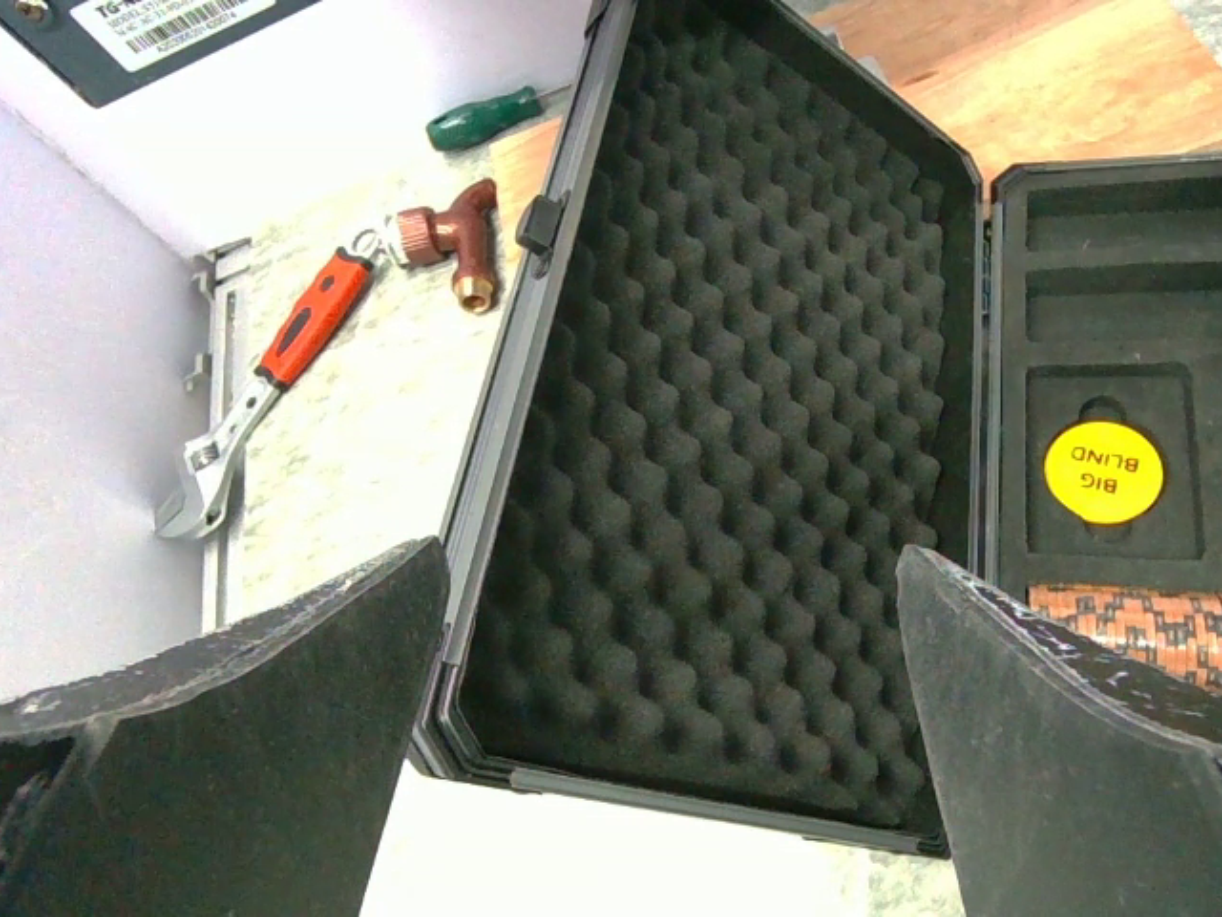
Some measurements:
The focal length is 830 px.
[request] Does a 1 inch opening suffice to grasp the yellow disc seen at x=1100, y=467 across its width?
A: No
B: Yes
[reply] A
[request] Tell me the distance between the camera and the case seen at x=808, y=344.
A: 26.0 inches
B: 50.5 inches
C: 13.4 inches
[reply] C
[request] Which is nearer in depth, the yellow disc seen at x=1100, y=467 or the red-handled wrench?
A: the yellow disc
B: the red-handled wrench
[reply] A
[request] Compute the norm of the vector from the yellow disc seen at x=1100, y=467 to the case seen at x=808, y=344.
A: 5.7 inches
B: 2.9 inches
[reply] A
